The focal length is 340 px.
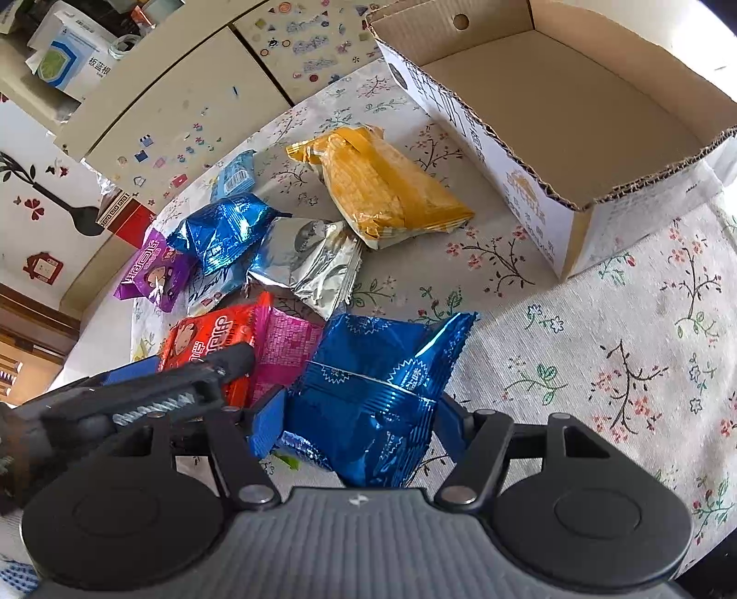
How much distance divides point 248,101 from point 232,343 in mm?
343

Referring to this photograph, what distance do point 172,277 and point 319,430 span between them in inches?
9.74

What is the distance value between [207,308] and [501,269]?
0.23m

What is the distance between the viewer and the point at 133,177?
1.261ft

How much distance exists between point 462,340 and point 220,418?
8.9 cm

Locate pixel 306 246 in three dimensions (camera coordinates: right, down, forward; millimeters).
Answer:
(-36, -46, 227)

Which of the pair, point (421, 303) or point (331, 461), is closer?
point (331, 461)

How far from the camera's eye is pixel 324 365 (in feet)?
0.43

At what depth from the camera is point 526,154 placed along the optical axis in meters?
0.21

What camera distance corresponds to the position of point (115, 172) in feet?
1.19

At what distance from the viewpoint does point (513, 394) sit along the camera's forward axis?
0.548 ft

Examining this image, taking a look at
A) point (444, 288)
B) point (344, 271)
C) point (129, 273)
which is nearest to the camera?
point (444, 288)

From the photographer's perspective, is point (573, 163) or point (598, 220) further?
point (573, 163)

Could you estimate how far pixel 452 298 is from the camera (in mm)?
200

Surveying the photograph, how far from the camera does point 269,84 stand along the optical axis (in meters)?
0.35

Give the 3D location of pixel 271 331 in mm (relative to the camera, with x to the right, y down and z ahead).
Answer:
(-52, 10, 201)

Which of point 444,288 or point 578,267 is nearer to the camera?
point 578,267

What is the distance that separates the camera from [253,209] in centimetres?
26.2

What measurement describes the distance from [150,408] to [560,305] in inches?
8.33

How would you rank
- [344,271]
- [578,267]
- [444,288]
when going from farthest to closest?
[344,271] → [444,288] → [578,267]

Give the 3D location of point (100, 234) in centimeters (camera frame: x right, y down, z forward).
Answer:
(-89.3, -27.7, 91.3)

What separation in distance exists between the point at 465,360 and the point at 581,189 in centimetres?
14.1

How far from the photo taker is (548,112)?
0.21m
